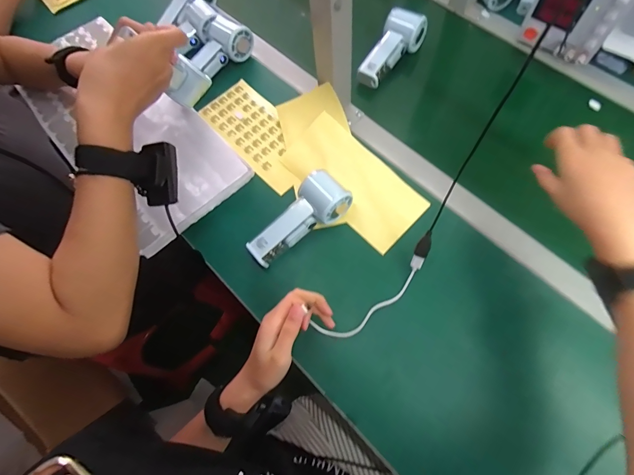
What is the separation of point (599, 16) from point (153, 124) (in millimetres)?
708

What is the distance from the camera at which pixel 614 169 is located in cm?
31.0

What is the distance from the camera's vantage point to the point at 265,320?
0.39 m

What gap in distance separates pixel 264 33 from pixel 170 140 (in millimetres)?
611

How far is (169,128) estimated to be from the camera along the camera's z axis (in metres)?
0.57

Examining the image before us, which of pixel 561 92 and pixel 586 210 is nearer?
pixel 586 210

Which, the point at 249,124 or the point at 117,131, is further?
the point at 249,124

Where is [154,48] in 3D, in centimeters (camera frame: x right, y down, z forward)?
(-16.6, -19.4, 35.6)

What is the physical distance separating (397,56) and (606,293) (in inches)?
18.77

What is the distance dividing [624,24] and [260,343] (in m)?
0.72

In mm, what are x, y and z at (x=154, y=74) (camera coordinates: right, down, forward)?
(-169, -172, 366)

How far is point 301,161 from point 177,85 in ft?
0.70

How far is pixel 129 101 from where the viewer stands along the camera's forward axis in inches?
14.04

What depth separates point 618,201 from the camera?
11.73 inches

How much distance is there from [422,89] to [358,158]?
0.45 metres

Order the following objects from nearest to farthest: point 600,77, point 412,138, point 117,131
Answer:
point 117,131 < point 600,77 < point 412,138

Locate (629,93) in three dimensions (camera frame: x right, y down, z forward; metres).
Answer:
(0.521, -0.239, 0.538)

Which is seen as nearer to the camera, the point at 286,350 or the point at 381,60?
the point at 286,350

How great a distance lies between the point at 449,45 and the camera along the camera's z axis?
0.73 meters

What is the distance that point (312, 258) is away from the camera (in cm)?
48.9

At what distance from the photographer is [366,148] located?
1.742ft

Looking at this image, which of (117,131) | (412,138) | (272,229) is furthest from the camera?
(412,138)

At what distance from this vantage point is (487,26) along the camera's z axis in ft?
2.07
